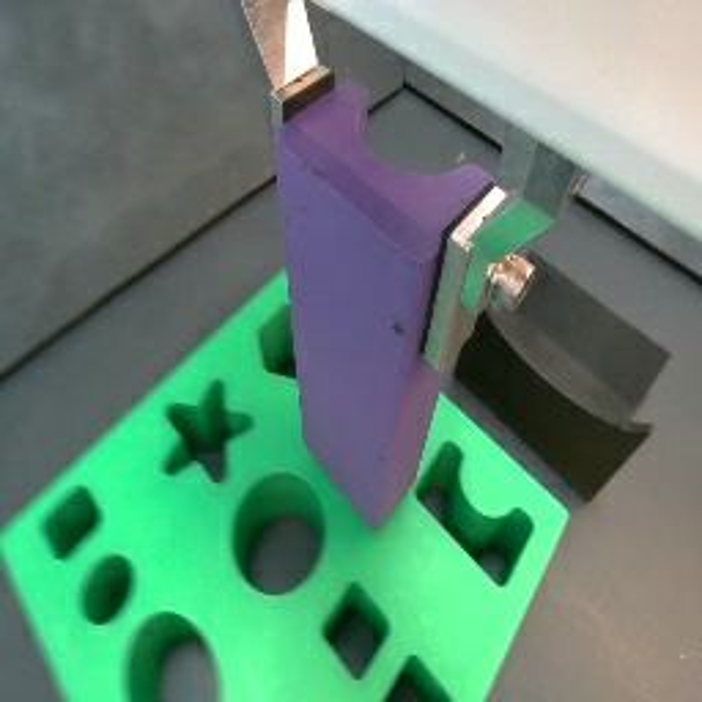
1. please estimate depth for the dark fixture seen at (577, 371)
34.7 centimeters.
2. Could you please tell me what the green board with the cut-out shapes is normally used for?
It is normally used for fitting matching shaped pieces into its holes, as in a shape-sorting puzzle.
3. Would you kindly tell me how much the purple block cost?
I'm sorry, but the photo can't show what the purple block cost, so I can't tell.
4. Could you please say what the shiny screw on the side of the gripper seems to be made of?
It seems to be made of metal.
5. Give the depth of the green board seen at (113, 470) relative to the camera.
25.5 centimeters.
